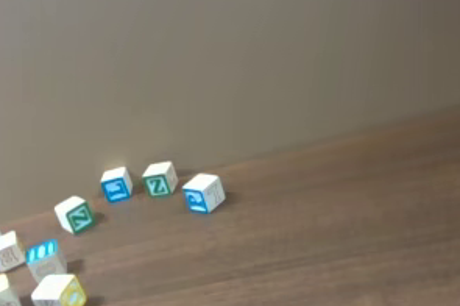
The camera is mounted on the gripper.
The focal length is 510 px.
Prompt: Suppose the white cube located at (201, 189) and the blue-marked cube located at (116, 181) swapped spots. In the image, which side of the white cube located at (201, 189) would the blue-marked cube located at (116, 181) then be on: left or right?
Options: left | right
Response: right

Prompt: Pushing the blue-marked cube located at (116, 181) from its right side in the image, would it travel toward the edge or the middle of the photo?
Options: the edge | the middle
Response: the edge

